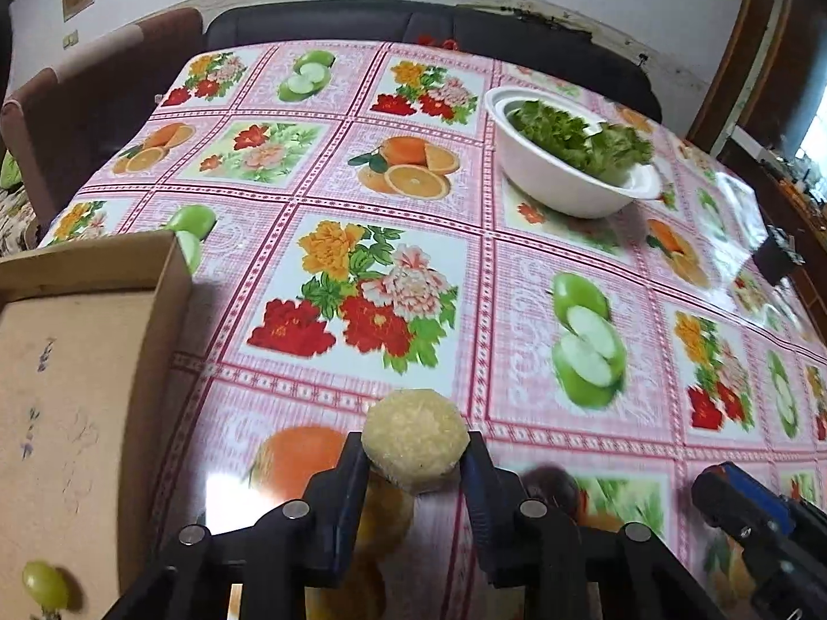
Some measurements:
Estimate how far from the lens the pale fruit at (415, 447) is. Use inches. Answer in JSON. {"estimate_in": 4.0}
